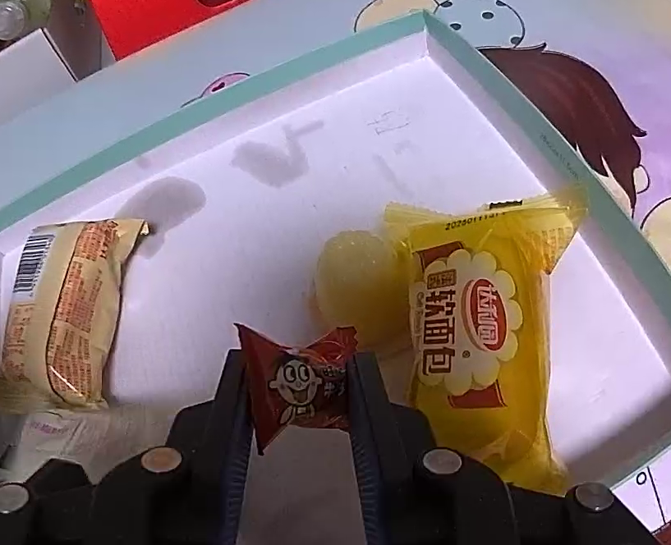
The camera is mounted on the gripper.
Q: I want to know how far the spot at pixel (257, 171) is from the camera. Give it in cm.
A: approximately 24.4 cm
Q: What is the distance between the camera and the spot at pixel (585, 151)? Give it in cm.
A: approximately 20.5 cm
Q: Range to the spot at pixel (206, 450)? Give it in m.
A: approximately 0.085 m
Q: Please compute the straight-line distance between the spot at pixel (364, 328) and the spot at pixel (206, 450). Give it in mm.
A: approximately 91 mm
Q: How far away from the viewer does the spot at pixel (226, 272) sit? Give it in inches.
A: approximately 8.6 in
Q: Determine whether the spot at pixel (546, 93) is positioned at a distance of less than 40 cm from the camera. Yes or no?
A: yes
